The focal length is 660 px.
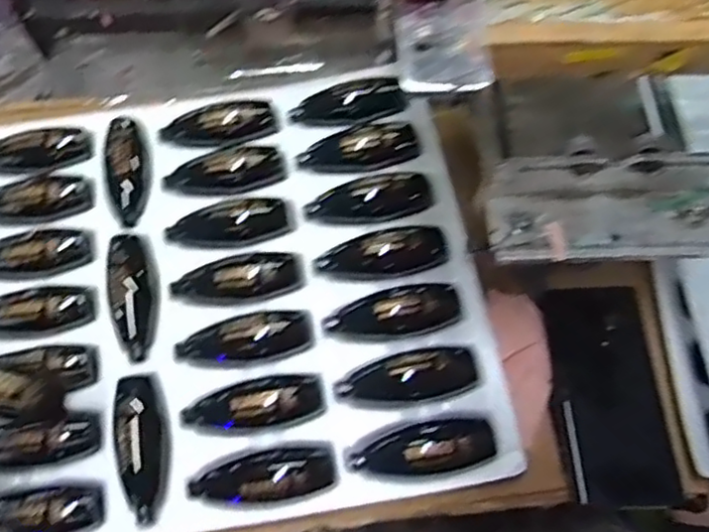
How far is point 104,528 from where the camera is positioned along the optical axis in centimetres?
45.1

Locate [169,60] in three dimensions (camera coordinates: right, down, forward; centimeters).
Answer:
(-19.2, -21.3, 66.9)

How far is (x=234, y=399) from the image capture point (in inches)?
18.33

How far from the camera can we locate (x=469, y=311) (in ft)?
1.650

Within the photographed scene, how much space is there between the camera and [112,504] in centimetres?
45.7

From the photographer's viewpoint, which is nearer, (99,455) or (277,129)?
(99,455)

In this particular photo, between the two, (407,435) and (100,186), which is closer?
(407,435)

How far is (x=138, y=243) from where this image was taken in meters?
0.532

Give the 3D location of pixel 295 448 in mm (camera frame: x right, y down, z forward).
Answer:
(-44, 134, 480)

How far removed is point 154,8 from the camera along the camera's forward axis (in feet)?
1.957

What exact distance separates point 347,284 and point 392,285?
3.5cm

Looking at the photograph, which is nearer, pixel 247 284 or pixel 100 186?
pixel 247 284

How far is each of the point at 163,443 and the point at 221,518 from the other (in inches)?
2.72

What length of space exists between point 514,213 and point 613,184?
0.058 meters

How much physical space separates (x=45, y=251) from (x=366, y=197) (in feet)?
0.888

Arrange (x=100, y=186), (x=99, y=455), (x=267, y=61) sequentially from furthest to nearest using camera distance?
(x=267, y=61), (x=100, y=186), (x=99, y=455)

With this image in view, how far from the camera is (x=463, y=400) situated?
488mm

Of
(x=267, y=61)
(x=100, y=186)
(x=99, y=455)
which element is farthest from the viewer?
(x=267, y=61)

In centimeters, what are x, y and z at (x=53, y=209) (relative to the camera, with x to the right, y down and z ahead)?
(-26.0, -4.8, 55.2)

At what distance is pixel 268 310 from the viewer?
0.514m

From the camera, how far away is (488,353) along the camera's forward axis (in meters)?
0.496

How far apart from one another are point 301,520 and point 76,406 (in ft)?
0.613

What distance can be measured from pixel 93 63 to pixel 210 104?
0.556 ft
